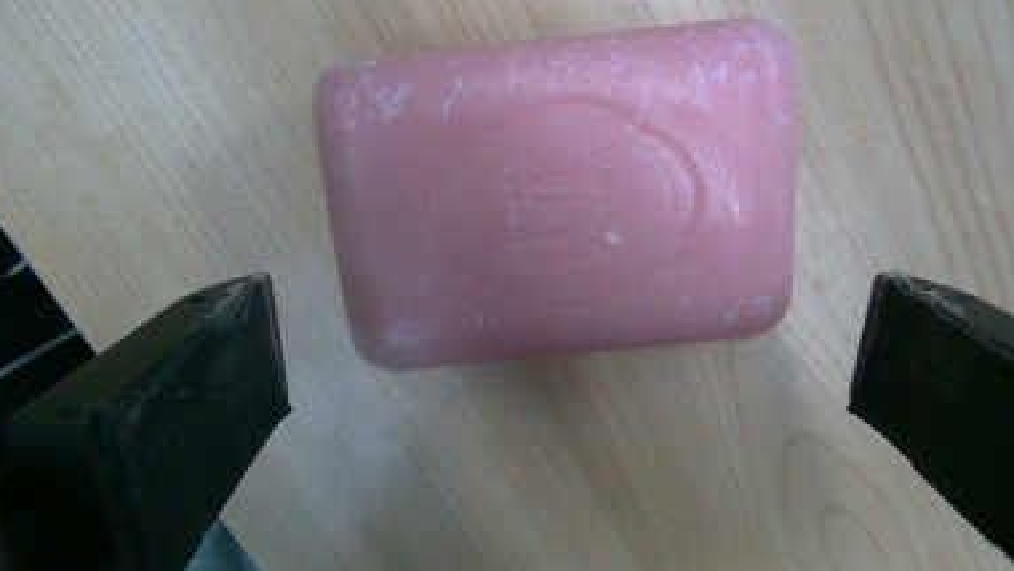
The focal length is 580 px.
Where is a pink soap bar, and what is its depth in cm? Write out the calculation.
Location: (561, 174)
Opposite edges: (333, 219), (792, 173)
Size in pixels = √((792 − 333)² + (219 − 173)²) = 461 px
Actual size ≈ 7.4 cm
Distance = focal length × actual size / size in pixels = 580 × 7.4 / 461 = 9.3 cm
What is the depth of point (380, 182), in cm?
9.2
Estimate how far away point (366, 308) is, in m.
0.097
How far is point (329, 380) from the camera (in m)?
0.130
